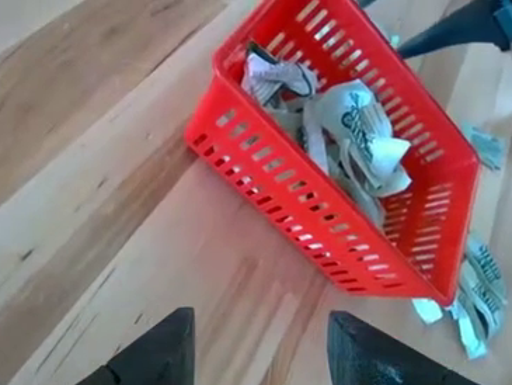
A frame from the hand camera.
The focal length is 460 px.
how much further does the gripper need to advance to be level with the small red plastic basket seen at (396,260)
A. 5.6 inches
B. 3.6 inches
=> B
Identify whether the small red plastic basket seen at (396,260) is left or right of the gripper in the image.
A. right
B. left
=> A
